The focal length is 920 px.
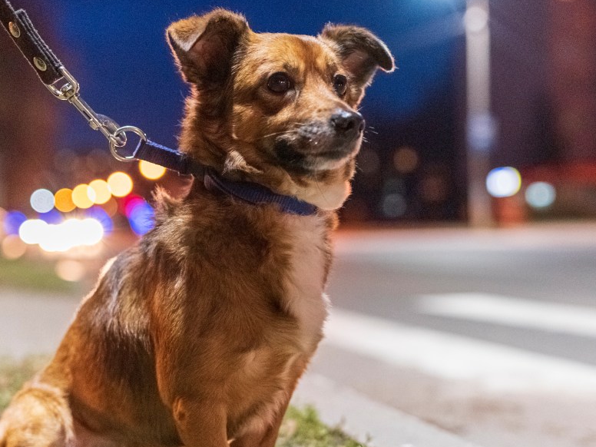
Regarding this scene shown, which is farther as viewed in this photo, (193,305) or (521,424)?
(521,424)

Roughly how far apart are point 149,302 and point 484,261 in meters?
14.5

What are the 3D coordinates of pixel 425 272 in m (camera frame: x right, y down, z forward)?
(2.08, 0.79, 14.95)

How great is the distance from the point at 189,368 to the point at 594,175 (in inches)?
2062

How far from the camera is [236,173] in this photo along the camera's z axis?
9.68ft

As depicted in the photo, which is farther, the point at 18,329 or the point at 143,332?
the point at 18,329

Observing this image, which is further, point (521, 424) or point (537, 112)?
point (537, 112)

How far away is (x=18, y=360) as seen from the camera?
6.27 m

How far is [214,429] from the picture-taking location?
9.10ft

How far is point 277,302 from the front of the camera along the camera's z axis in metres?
2.83

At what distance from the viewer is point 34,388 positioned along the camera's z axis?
3.23 metres

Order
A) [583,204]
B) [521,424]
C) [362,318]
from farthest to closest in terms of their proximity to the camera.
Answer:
[583,204], [362,318], [521,424]

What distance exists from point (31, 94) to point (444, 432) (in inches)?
1278

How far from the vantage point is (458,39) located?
193 ft

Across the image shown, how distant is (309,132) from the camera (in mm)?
2901

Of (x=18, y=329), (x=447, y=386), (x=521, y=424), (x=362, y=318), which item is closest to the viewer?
(x=521, y=424)

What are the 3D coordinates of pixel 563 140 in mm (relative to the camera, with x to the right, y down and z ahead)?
(16028, -5035, 55012)

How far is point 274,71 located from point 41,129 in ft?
113

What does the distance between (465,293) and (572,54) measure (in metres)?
47.8

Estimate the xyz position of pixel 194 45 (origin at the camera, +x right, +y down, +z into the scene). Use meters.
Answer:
(-0.33, -0.57, 2.96)

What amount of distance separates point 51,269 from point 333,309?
20.7ft

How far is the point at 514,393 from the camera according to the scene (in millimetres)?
5907

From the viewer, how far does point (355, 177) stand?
338cm
